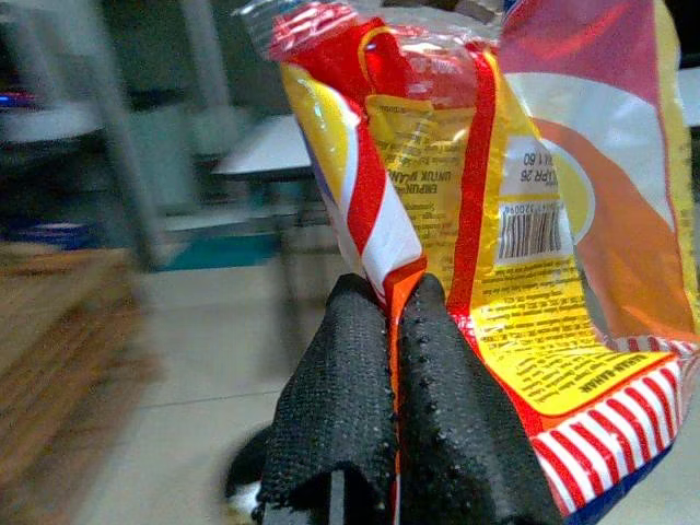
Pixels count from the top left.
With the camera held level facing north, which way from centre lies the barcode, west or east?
East.
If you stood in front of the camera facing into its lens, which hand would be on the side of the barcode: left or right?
Left.
